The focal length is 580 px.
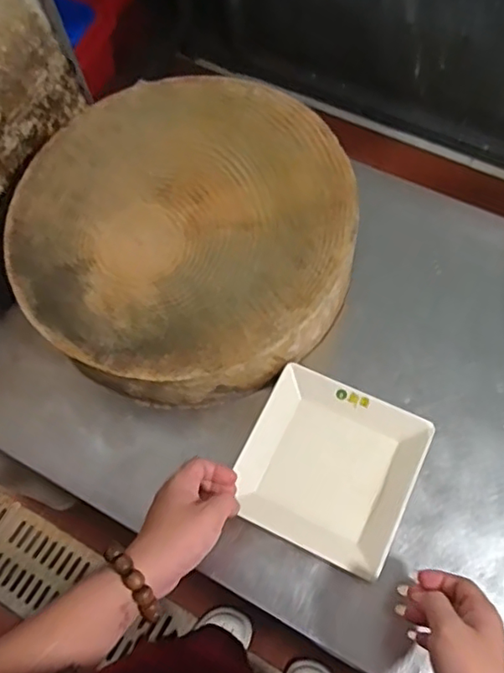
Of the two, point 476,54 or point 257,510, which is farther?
point 476,54

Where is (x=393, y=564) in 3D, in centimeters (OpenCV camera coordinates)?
(15.4, 24.7, 62.4)

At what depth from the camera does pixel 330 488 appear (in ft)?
2.159

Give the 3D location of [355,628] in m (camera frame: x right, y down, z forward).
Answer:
(0.108, 0.305, 0.602)

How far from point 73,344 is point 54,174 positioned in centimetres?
23.2

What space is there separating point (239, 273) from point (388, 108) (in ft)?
4.929

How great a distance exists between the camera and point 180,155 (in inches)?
28.70

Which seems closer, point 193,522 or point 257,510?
point 193,522

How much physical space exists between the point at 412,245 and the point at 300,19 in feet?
4.259

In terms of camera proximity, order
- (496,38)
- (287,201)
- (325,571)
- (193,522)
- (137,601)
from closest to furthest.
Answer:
(137,601)
(193,522)
(325,571)
(287,201)
(496,38)

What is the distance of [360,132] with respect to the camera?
1995 millimetres

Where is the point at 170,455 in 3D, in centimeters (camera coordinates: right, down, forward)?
(-9.9, 14.5, 71.1)

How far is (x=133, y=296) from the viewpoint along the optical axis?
67.0 centimetres

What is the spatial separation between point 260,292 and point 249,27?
1.562 metres

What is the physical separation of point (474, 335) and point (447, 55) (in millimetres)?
1290

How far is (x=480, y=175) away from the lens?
1.893 metres

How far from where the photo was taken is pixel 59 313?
659 millimetres

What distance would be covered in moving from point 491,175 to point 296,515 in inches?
62.70

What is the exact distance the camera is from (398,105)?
190.1cm

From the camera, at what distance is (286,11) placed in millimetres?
1788

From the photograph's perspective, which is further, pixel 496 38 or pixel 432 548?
pixel 496 38

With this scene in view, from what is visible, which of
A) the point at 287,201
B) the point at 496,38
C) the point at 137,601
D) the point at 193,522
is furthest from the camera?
the point at 496,38

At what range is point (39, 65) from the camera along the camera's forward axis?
2.580ft
